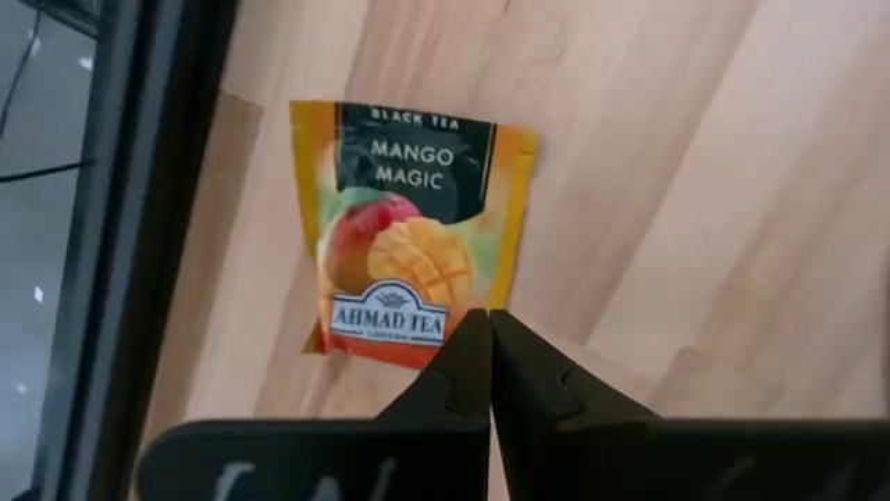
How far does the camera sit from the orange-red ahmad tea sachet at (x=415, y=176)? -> 123 mm
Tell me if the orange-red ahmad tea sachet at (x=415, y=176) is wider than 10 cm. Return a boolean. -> False
